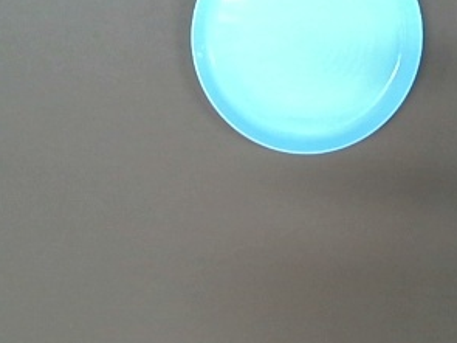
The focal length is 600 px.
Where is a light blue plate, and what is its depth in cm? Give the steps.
Position in the image: (309, 30)
Endpoints: (192, 35), (422, 35)
Apparent span = 422 − 192 = 230 px
Physical span ≈ 18.5 cm
Distance from the camera = focal length × physical span ÷ apparent span = 600 × 18.5 ÷ 230 = 48.3 cm
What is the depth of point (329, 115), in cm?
50.9
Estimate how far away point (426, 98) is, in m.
0.512
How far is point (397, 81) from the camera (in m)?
0.497
